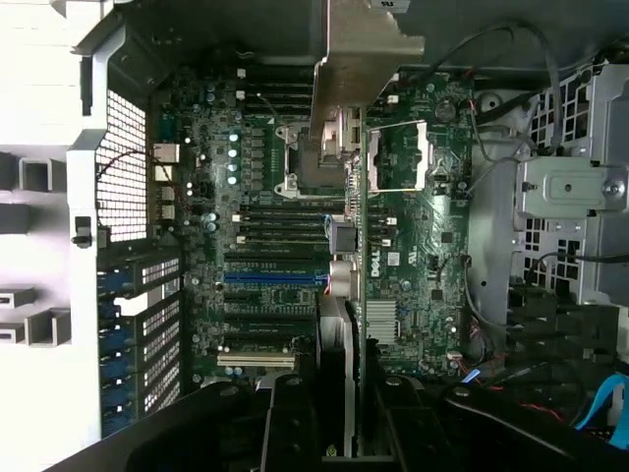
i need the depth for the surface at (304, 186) 38.2 centimetres.
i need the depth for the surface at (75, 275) 23.7 centimetres.
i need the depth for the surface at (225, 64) 37.4 centimetres.
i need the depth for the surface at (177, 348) 37.5 centimetres.
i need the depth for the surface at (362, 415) 11.7 centimetres.
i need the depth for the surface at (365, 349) 11.9 centimetres.
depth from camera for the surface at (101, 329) 25.0 centimetres.
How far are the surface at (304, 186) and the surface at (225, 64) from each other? 14.0 centimetres.
